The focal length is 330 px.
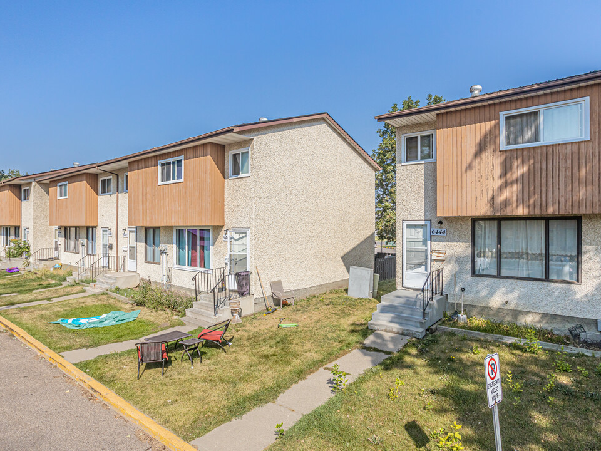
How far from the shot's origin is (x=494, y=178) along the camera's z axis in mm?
8690

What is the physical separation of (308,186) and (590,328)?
32.7 ft

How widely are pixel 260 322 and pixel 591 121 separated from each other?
10.5 meters

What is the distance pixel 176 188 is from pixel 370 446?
12.2 meters

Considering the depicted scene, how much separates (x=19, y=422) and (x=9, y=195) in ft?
97.5

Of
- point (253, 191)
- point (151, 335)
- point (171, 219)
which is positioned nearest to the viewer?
point (151, 335)

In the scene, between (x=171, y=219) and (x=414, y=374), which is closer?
(x=414, y=374)

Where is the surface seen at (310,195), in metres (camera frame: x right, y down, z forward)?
(0.42, -1.28, 14.03)

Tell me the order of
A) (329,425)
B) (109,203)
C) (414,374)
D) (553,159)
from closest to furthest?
(329,425) < (414,374) < (553,159) < (109,203)

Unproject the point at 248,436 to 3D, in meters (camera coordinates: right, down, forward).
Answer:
(-0.78, 3.15, 4.86)

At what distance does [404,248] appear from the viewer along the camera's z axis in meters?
10.7

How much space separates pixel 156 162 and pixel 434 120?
11775mm

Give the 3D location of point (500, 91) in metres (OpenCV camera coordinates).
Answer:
(5.47, -3.65, 8.86)

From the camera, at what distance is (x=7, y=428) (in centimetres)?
532

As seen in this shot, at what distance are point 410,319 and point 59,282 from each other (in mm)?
19385

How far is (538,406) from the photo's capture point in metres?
5.20

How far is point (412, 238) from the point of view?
34.6 feet

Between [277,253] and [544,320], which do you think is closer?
[544,320]

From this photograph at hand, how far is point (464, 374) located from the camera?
20.7ft

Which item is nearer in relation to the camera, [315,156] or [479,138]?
[479,138]

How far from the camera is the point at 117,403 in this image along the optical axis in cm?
592

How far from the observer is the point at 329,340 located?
8.78m

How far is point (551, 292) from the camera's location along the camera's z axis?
834 centimetres
